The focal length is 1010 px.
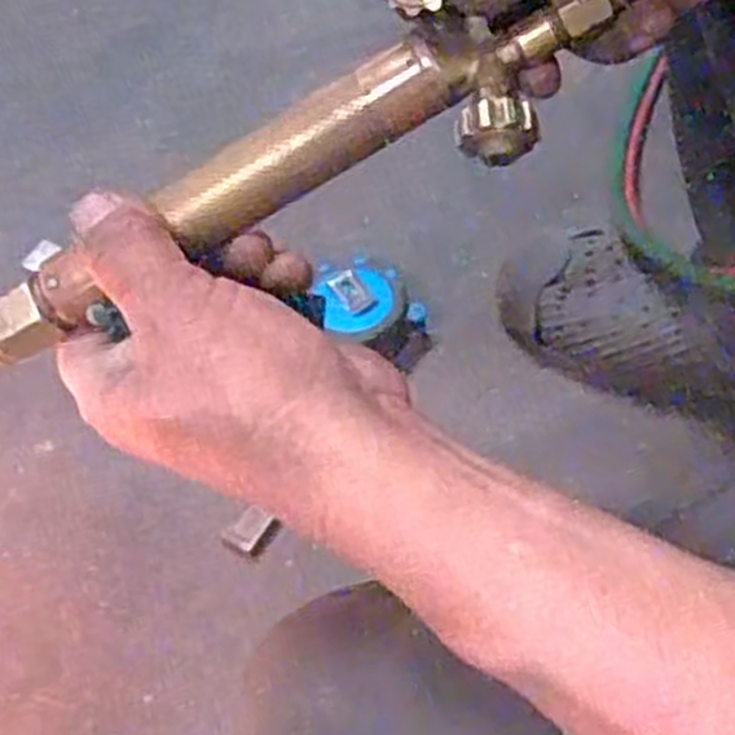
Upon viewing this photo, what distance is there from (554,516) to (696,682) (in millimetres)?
58

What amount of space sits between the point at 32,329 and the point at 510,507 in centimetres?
18.5

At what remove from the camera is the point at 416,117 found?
1.080 ft

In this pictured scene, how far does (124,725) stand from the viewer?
2.038ft

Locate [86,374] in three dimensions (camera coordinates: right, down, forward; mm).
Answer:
(-93, 2, 343)

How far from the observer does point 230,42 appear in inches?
37.25

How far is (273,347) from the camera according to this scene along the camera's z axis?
29.6 cm

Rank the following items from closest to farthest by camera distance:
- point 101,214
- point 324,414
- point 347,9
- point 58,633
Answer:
point 324,414 → point 101,214 → point 58,633 → point 347,9

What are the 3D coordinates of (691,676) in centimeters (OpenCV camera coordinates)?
(8.1, 7.6, 25.2)

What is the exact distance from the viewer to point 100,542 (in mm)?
683

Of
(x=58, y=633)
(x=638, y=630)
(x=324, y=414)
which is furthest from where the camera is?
(x=58, y=633)

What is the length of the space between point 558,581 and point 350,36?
2.515 ft

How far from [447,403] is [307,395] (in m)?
0.42

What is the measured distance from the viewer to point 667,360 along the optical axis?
0.65 m

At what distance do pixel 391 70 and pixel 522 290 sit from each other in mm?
393

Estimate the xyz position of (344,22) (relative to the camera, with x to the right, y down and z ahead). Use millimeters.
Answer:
(-21, -329, 940)

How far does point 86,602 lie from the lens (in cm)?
66.1

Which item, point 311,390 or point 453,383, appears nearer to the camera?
point 311,390

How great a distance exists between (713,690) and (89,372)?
0.698 ft

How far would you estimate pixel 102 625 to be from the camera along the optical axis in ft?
2.15

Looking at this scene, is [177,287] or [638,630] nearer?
[638,630]

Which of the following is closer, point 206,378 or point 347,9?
point 206,378

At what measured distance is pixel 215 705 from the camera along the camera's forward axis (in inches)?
24.52
